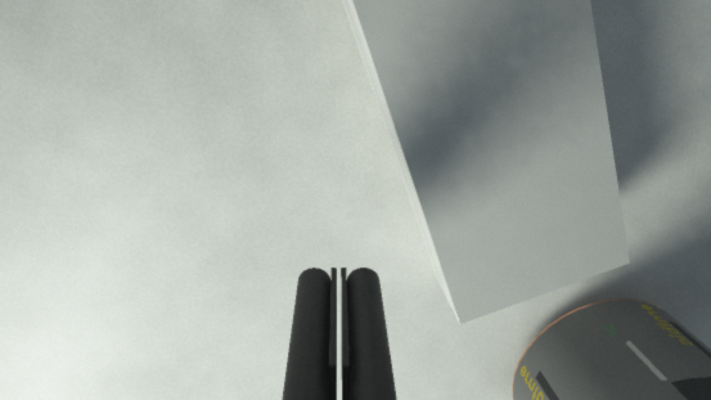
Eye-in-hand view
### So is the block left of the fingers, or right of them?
Right.

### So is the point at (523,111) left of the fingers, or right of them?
Right.

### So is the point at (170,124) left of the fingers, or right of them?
Left.

